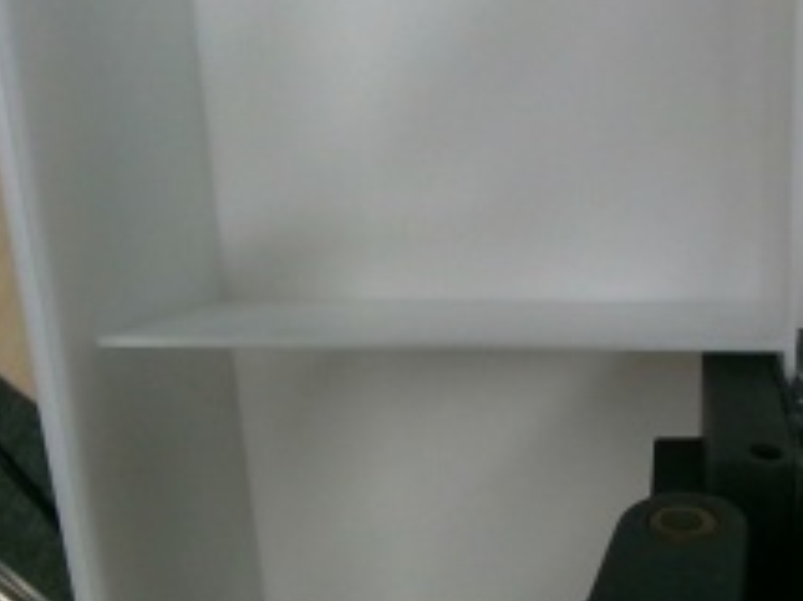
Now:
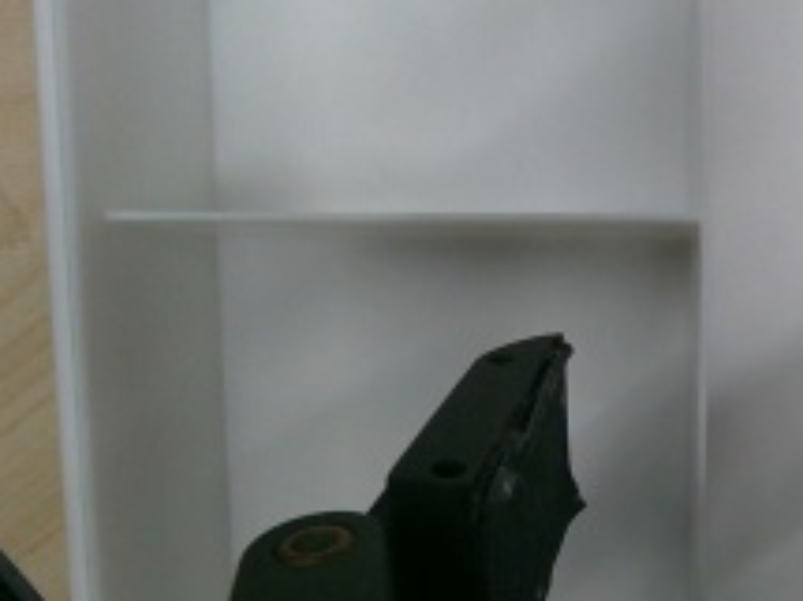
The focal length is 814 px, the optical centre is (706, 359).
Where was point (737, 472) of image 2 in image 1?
hidden
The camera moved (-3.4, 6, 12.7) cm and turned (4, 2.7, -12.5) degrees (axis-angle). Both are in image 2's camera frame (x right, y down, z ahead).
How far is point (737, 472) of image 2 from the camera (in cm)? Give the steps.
Same point in image 1: hidden, so can't triangulate
Depth by eye ≈ 13.8 cm
